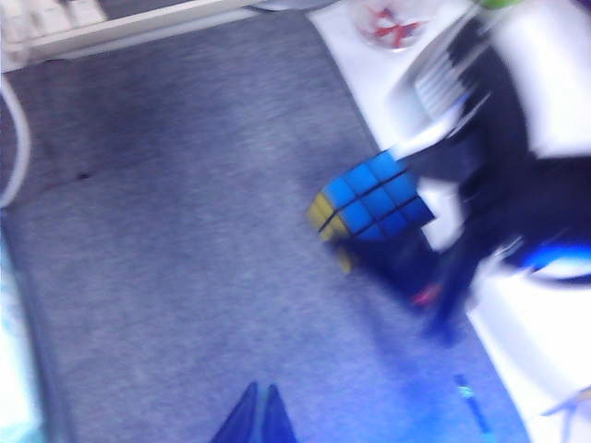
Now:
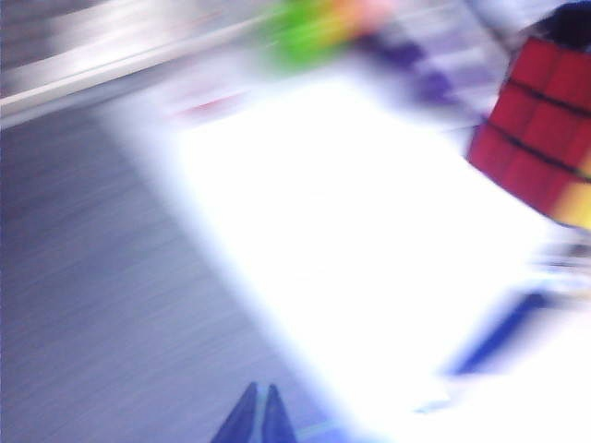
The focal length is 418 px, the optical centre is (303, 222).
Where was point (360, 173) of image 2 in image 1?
[556, 133]
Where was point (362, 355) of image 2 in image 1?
[514, 334]
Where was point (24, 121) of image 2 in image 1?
[225, 22]
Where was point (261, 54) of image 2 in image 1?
out of view
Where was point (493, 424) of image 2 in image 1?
out of view
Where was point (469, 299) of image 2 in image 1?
out of view
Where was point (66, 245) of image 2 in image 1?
[247, 151]
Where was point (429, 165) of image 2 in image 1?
out of view
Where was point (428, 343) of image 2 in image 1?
out of view
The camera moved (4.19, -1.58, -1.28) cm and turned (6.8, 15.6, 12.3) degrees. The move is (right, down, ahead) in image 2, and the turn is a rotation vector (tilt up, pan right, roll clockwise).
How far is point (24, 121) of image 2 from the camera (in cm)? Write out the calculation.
Same point in image 1: (225, 22)
Lens distortion: small
Without the rotation = (225, 22) rotated by (-6.8, -15.6, -12.3) degrees = (66, 97)
Disparity in x = 66 - 24 = 42 px
Pixels from centre = 66 - 303 = -237 px
Depth = (focal length * move right - pixels from centre * move ahead) / disparity = (418 * 4.19 - (-237) * (-1.28)) / 42 = (1751.42 - 303.36) / 42 = 1448.06 / 42 = 34.5 cm
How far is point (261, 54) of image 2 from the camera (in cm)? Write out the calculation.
Same point in image 1: out of view, so can't triangulate
Depth: about 50.3 cm
